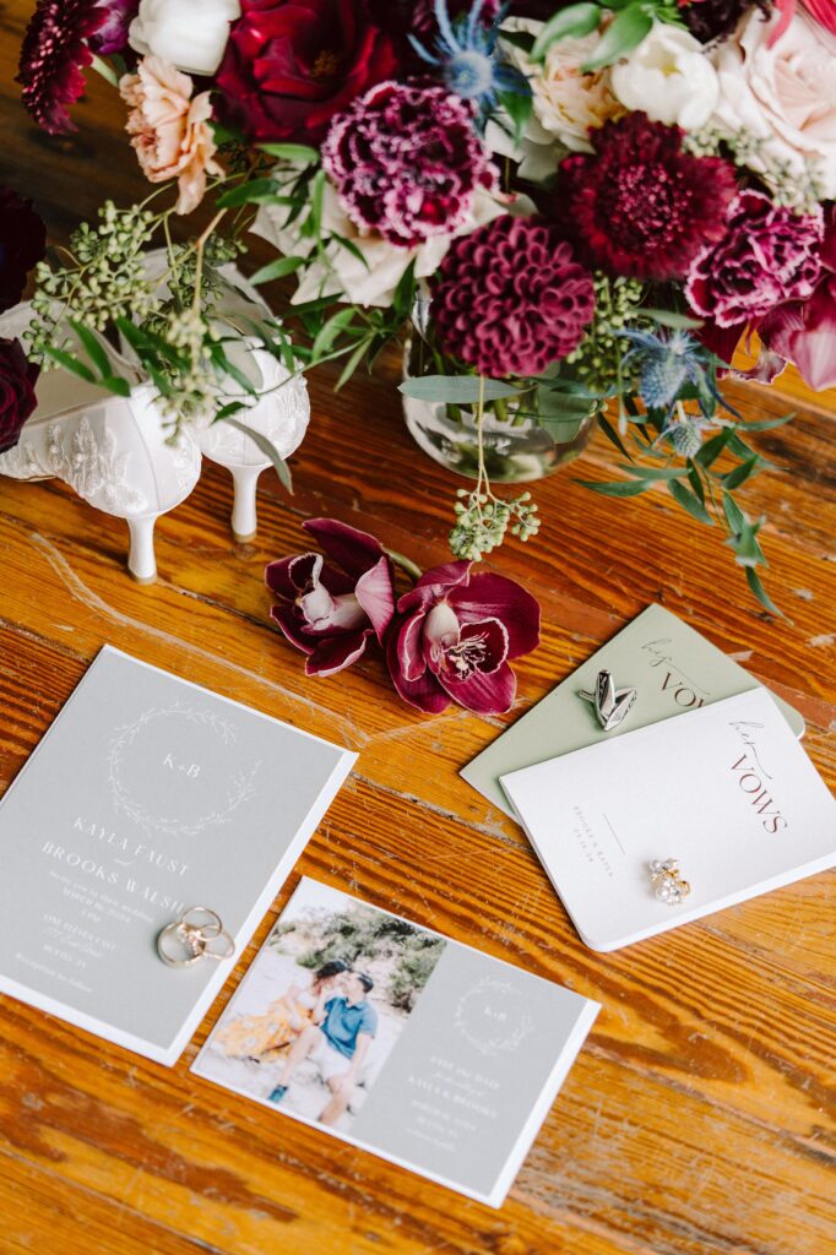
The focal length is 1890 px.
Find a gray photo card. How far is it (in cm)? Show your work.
Position in the image: (400, 1039)
Edges: (242, 987), (554, 1096)
Size in pixels = √((554 - 242)² + (1096 - 987)²) = 330 px
Physical size ≈ 14.9 cm
Distance from the camera = focal length × physical size / size in pixels = 1890 × 14.9 / 330 = 85.3 cm
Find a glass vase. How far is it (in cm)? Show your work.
Position in the image: (499, 430)
Edges: (403, 403), (576, 456)
Size in pixels = √((576 - 403)² + (456 - 403)²) = 181 px
Physical size ≈ 9.1 cm
Distance from the camera = focal length × physical size / size in pixels = 1890 × 9.1 / 181 = 95.0 cm
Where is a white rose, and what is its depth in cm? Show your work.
Position in the image: (370, 249)
Edges: (255, 233), (533, 211)
Size in pixels = √((533 - 255)² + (233 - 211)²) = 279 px
Physical size ≈ 11.1 cm
Distance from the camera = focal length × physical size / size in pixels = 1890 × 11.1 / 279 = 75.2 cm
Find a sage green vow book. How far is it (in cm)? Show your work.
Position in the image: (631, 666)
Edges: (461, 773), (722, 652)
Size in pixels = √((722 - 461)² + (773 - 652)²) = 288 px
Physical size ≈ 14.2 cm
Distance from the camera = focal length × physical size / size in pixels = 1890 × 14.2 / 288 = 93.2 cm
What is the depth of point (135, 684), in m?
0.916
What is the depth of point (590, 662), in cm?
94.2
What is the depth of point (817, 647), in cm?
96.3
